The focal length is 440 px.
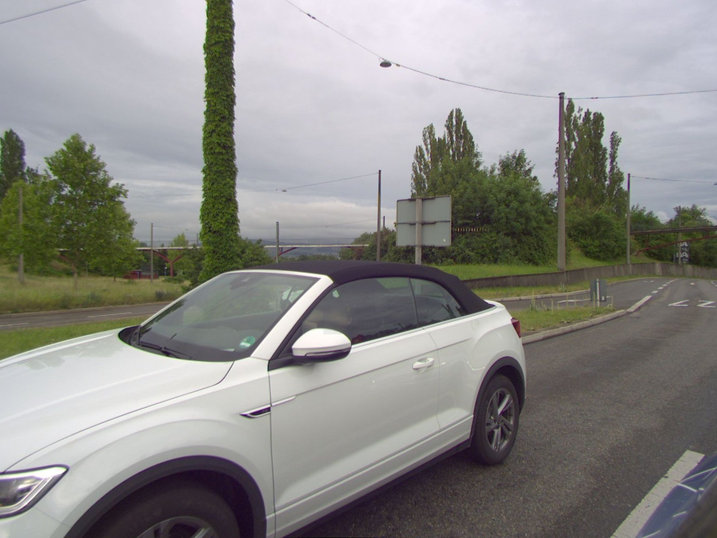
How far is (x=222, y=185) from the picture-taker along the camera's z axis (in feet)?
45.9

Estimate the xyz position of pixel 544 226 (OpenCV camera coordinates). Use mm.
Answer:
(13994, -3123, 34476)

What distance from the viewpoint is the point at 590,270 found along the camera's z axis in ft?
117

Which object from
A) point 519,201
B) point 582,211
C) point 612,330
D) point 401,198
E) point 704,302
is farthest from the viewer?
point 582,211

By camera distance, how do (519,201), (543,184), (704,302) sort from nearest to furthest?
(704,302) → (519,201) → (543,184)

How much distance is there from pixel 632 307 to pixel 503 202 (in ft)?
55.8

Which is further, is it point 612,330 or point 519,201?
point 519,201

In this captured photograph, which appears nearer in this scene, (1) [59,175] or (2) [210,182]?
(2) [210,182]

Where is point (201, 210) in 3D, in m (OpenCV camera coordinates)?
(-5.06, -1.80, 14.03)

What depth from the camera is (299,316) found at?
154 inches

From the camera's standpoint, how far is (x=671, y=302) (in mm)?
19167

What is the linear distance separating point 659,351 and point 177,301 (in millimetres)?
8374

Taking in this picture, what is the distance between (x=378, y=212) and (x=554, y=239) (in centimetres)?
1570

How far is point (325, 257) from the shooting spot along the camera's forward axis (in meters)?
3.23

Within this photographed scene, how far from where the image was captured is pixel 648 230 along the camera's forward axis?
2631 inches

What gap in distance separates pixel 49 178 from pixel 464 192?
31374mm

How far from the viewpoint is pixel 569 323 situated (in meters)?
11.1

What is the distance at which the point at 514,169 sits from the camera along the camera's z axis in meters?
36.4

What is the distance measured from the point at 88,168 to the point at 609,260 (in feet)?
153

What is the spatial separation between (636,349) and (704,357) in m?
0.94

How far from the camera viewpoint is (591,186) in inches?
3039

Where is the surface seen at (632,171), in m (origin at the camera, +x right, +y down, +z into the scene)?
(31.99, -11.01, 53.75)

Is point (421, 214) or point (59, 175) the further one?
point (59, 175)
